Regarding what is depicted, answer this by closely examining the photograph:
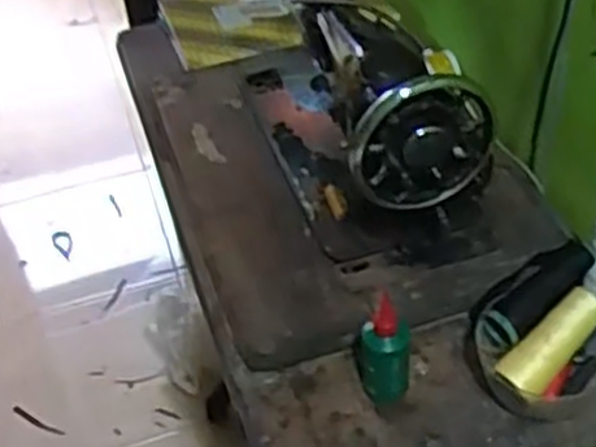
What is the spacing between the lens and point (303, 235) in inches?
37.68

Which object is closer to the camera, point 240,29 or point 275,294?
point 275,294

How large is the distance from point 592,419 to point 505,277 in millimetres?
158

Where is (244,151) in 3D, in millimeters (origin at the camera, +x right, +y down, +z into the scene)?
(-63, -85, 1091)

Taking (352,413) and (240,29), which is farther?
(240,29)

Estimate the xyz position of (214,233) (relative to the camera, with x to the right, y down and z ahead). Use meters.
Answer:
(-0.089, 0.010, 0.995)

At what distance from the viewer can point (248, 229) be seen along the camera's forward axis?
98.2 centimetres

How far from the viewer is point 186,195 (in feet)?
3.375

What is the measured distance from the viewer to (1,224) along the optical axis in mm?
2265

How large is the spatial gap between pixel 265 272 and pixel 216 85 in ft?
1.091

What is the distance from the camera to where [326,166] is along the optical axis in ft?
3.423

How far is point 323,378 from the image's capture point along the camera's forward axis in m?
0.863

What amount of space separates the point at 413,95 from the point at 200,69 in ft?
1.597

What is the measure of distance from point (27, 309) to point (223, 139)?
1.061 meters

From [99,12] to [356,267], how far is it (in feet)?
6.941

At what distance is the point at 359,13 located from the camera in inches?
35.77

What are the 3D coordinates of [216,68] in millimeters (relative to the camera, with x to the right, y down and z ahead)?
(-105, -200, 1191)

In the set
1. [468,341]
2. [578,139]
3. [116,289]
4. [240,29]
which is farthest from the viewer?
[116,289]

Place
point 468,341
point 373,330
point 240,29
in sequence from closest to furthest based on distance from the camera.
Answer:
point 373,330 < point 468,341 < point 240,29

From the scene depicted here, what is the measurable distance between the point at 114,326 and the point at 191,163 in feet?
2.986

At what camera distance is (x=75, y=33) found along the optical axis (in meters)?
2.812

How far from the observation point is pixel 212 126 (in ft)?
3.730
